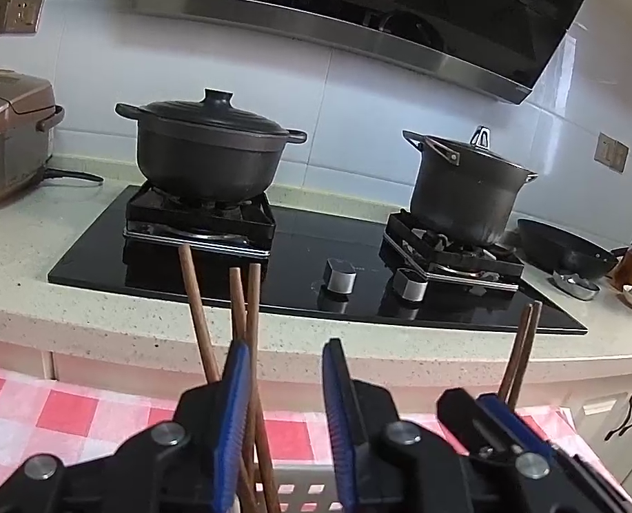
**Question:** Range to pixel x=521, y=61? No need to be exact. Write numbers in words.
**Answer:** Thirty-three inches.

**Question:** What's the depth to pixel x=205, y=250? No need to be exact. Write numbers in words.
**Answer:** Twenty-three inches.

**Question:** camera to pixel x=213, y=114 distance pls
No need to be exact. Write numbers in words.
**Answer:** Twenty-two inches.

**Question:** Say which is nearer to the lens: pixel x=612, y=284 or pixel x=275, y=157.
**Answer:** Pixel x=275, y=157.

